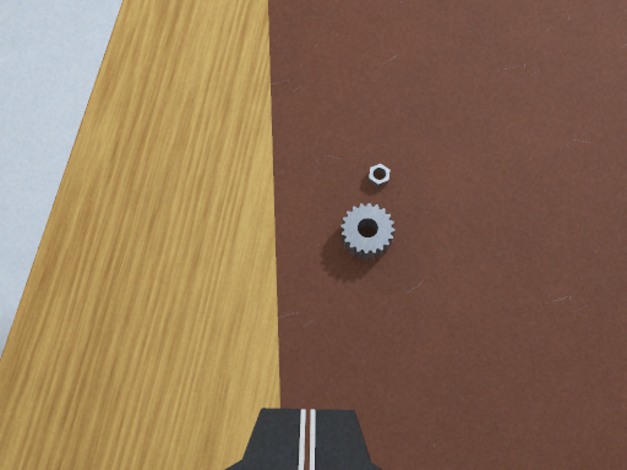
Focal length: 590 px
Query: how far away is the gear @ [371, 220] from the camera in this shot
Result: About 36.8 cm.
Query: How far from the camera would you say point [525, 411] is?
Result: About 33.9 cm.
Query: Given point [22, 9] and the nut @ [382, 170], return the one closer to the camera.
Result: The nut @ [382, 170].
